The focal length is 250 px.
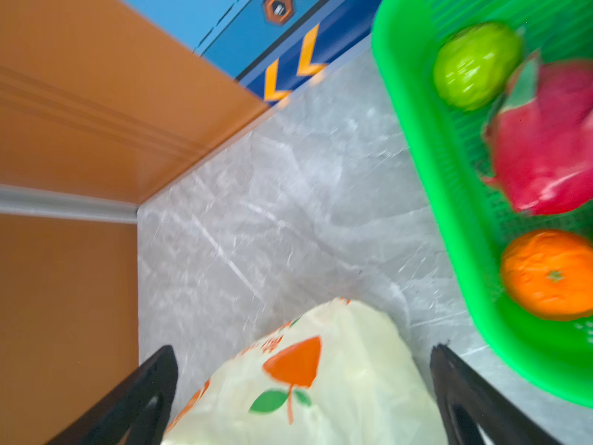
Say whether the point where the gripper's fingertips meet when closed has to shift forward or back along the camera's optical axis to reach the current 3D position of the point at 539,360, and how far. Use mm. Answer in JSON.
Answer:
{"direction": "forward", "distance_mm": 73}

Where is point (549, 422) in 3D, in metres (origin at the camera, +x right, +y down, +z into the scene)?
(0.236, 0.174, 0.227)

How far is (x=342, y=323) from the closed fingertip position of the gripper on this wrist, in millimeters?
200

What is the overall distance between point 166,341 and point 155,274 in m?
0.167

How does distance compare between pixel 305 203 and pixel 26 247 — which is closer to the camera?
pixel 305 203

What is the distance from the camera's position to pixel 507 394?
0.246m

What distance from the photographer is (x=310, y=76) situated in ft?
1.503

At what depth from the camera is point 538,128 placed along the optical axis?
175mm

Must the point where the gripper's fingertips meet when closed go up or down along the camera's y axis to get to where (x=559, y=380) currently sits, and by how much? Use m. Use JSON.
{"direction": "down", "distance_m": 0.050}

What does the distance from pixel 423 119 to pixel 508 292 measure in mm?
169

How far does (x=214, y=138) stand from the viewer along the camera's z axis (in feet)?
1.903

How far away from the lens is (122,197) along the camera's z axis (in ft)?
2.533

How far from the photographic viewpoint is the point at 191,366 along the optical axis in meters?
0.563

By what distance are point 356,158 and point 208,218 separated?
362 millimetres

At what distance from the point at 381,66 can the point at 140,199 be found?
798 millimetres

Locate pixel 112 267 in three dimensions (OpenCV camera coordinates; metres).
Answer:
(-0.539, 0.124, 0.761)

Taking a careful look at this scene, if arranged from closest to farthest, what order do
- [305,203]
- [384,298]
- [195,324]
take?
[384,298] → [305,203] → [195,324]

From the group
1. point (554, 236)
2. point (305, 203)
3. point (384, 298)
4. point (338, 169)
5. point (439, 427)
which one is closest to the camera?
point (554, 236)

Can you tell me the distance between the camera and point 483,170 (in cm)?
26.1

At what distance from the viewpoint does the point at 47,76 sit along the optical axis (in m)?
0.381

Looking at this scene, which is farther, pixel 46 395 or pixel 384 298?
pixel 46 395

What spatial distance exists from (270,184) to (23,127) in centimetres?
44.6

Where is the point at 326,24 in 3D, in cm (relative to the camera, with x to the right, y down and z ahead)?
(4.7, -28.3, 37.1)

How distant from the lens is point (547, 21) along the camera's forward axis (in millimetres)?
244

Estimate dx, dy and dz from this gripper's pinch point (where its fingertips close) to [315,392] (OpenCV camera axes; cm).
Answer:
(1.4, 8.6, 11.8)

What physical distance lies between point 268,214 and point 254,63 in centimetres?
24.1

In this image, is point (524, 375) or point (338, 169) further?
point (338, 169)
